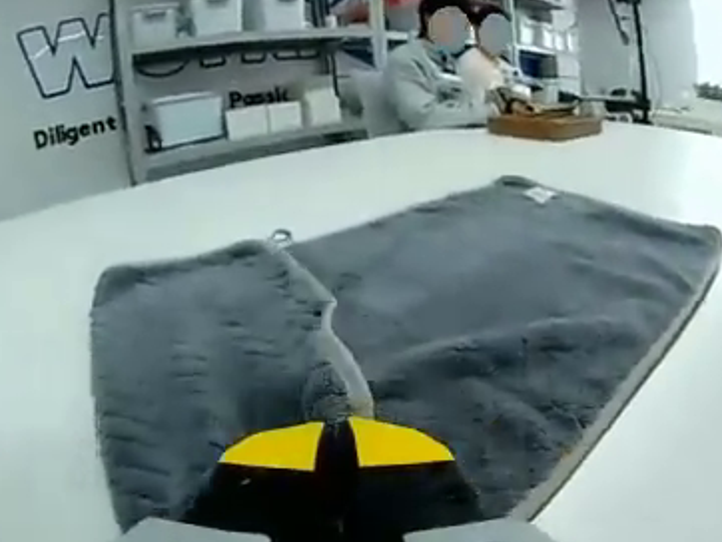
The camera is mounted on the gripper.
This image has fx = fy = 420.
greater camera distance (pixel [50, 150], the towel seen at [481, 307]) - pixel [50, 150]
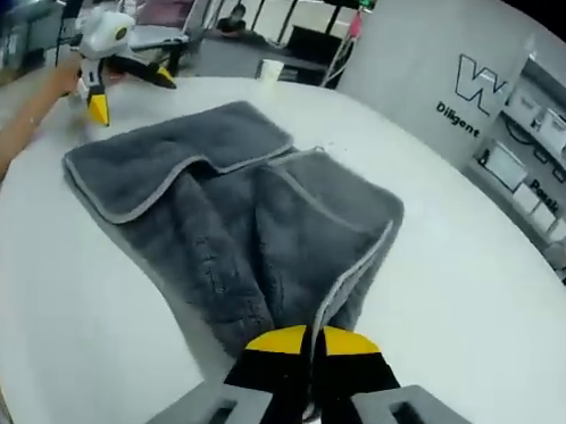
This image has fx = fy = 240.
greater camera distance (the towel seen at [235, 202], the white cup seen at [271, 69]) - the white cup
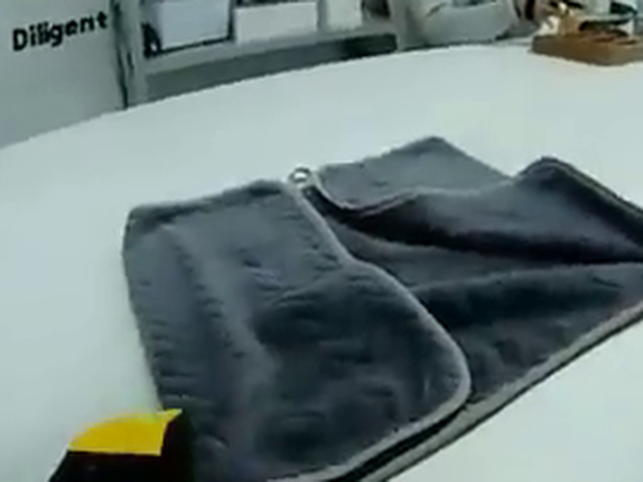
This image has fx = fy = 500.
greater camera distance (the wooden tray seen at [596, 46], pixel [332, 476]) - the wooden tray seen at [596, 46]
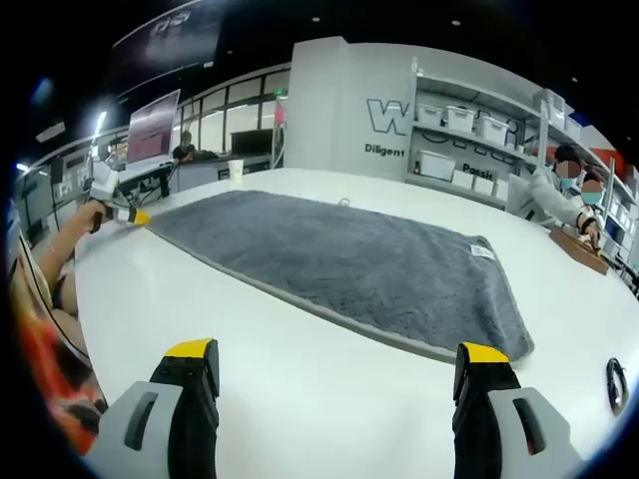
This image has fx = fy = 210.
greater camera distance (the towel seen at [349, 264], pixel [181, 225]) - pixel [181, 225]
